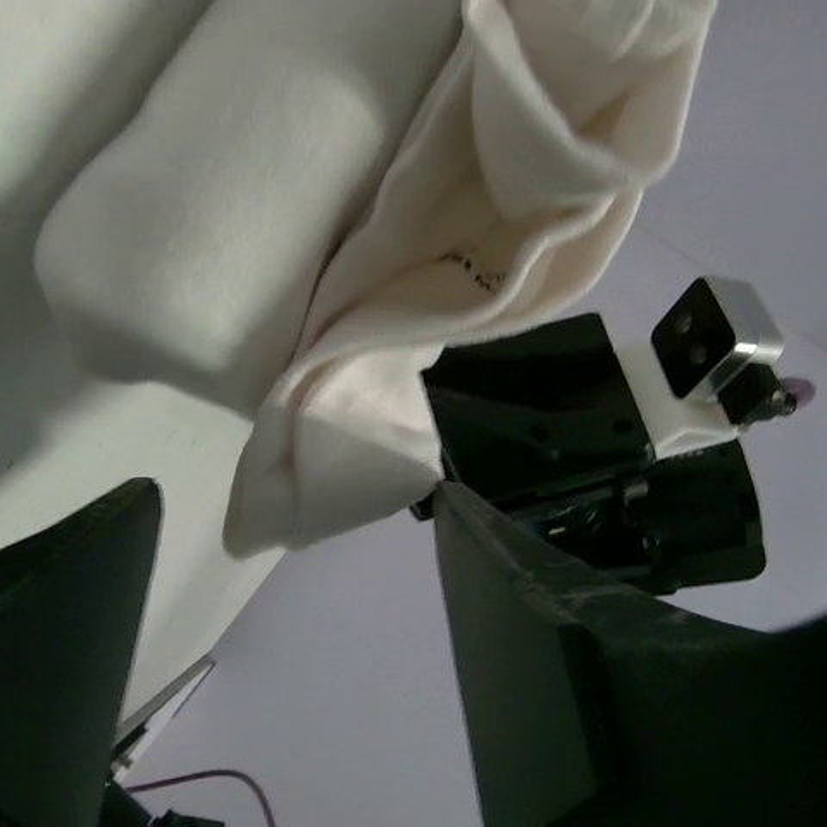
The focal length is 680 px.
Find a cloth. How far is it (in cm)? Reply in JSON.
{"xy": [550, 119], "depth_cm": 8.0}
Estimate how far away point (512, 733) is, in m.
0.09
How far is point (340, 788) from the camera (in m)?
0.83
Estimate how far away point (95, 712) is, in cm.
11.1
